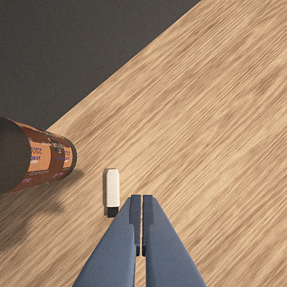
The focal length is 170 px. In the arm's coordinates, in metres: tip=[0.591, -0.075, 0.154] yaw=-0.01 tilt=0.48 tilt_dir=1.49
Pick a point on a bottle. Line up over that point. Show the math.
Bottle: pixel (32, 156)
Spot straight below the gripper: (139, 182)
Gap right in the picture: about -0.074 m
Gap up in the picture: about 0.026 m
Picture right, in the arm's axes = (cos(yaw), sin(yaw)) = (cos(-0.01), sin(-0.01)) = (1.000, -0.010)
Picture up, in the arm's axes = (-sin(yaw), cos(yaw)) = (0.010, 1.000)
Move = gap right * picture right + gap up * picture up = -0.074 * (1.000, -0.010) + 0.026 * (0.010, 1.000) = (-0.074, 0.027) m
Goal = tip + move = (0.591, -0.075) + (-0.074, 0.027) = (0.517, -0.048) m
Distance to move = sqrt((-0.074)^2 + 0.027^2) = 0.079 m
Already lined up (within 0.02 m)? 0.079 >= 0.02, so no
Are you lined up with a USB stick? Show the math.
USB stick: pixel (112, 192)
Spot straight below the gripper: (139, 182)
Gap right in the picture: about -0.030 m
Gap up in the picture: about -0.010 m
Picture right, in the arm's axes = (cos(yaw), sin(yaw)) = (cos(-0.01), sin(-0.01)) = (1.000, -0.010)
Picture up, in the arm's axes = (-sin(yaw), cos(yaw)) = (0.010, 1.000)
Move = gap right * picture right + gap up * picture up = -0.030 * (1.000, -0.010) + (-0.010) * (0.010, 1.000) = (-0.030, -0.010) m
Goal = tip + move = (0.591, -0.075) + (-0.030, -0.010) = (0.561, -0.085) m
Distance to move = sqrt((-0.030)^2 + (-0.010)^2) = 0.032 m
Lined up (within 0.02 m)? 0.032 >= 0.02, so no
